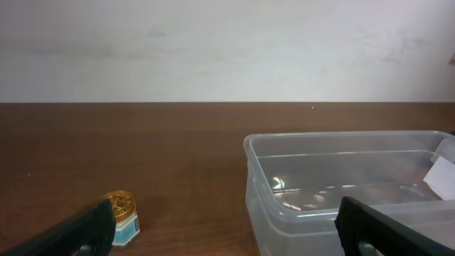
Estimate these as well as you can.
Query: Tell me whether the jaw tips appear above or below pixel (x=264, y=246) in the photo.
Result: above
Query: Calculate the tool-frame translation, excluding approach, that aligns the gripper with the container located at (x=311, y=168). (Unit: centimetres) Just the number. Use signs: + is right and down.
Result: 12.1, 12.6
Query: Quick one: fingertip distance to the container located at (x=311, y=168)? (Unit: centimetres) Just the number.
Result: 26.7
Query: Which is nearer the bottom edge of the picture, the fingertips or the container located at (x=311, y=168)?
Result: the fingertips
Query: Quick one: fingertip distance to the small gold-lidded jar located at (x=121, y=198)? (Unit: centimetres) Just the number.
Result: 19.7
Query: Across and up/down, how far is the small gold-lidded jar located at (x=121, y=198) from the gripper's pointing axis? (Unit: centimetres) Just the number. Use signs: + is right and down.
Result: -11.6, 10.5
